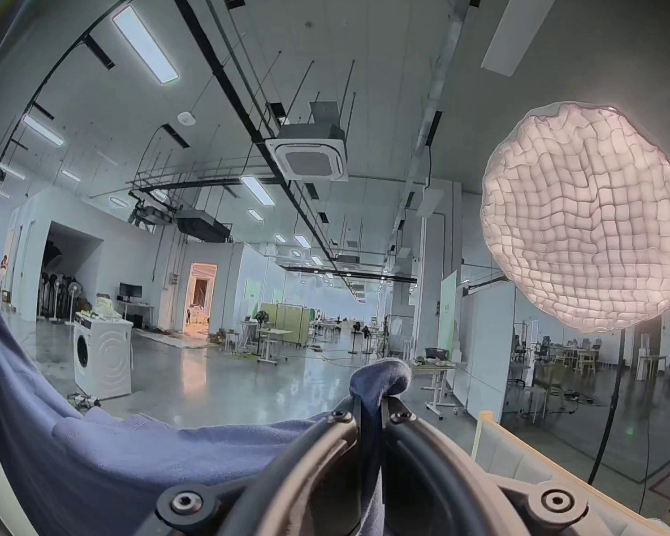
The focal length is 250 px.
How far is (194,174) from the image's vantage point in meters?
6.793

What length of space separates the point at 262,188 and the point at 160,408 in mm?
3940

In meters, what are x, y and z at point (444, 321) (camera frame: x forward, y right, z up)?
(3.963, 1.851, -0.890)

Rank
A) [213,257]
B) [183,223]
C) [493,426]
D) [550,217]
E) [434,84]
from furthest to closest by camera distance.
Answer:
[213,257] → [183,223] → [434,84] → [493,426] → [550,217]

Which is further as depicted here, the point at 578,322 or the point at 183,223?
the point at 183,223

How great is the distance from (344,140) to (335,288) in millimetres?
4977

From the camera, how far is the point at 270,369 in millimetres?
4867

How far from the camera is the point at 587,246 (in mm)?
541

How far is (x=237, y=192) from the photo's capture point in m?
7.546

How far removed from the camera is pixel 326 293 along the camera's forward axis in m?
7.506

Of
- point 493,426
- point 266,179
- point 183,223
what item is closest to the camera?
point 493,426

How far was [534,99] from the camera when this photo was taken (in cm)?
290.6

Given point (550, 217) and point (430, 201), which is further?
point (430, 201)

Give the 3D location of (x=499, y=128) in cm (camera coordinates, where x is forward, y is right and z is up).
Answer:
(389.4, 315.5, 292.1)

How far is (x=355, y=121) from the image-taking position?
4850mm

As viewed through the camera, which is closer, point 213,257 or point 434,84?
point 434,84

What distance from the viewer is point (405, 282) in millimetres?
7235

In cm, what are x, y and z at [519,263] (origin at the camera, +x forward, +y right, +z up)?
(84.9, 74.3, 3.2)

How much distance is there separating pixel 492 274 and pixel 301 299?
5.689 meters

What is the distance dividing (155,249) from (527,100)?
32.604 feet

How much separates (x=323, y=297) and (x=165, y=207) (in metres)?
5.615

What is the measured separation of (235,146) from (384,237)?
5.163m

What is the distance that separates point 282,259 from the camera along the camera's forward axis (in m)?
7.891
